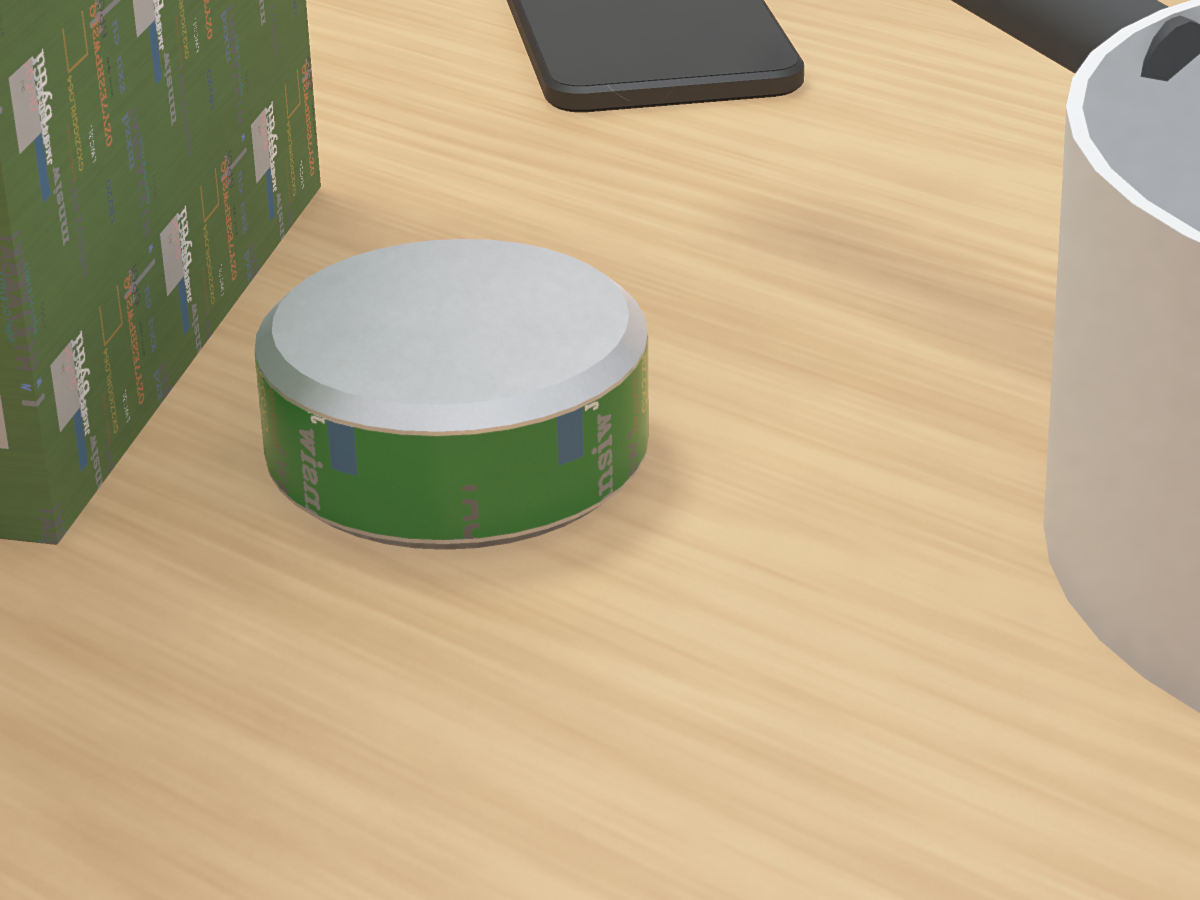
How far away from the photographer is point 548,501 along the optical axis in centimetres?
52.2

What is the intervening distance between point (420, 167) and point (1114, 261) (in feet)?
0.924

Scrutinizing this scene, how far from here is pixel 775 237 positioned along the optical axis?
653 mm

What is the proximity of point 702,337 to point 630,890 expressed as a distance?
7.99 inches

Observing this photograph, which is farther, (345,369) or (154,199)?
(154,199)

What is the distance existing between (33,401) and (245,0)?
14.3cm

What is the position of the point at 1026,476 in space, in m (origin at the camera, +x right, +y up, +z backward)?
(0.093, -0.006, -0.548)

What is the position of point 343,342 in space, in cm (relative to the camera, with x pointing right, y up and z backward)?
(-5.4, 2.3, -53.3)

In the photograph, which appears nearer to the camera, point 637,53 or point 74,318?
point 74,318

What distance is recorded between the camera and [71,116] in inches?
20.31

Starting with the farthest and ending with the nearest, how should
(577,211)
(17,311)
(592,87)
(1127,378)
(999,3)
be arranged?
(592,87) → (577,211) → (999,3) → (17,311) → (1127,378)

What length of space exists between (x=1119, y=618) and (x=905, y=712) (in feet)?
0.155

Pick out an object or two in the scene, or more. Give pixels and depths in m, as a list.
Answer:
- can [453,393]: 0.513 m

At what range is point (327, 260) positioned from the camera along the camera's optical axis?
2.119ft

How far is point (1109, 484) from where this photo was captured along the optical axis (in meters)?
0.477

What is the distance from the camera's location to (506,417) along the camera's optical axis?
510 mm

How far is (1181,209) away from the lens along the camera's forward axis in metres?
0.552

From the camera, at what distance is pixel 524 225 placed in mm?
662
